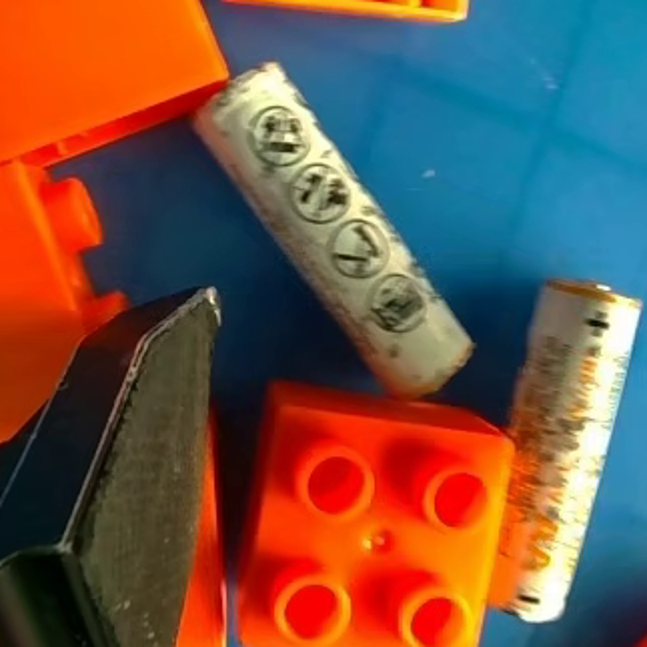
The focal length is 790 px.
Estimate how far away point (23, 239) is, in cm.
9.3
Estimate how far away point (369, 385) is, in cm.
11.8
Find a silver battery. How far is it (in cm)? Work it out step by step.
Position in the image: (257, 127)
Opposite edges: (295, 263), (378, 203)
Size in the image = sqrt((378 - 295)^2 + (263 - 203)^2) = 102 px
Actual size ≈ 1.3 cm
Distance from the camera = focal length * actual size / size in the image = 790 * 1.3 / 102 = 10.1 cm
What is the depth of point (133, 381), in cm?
7.3
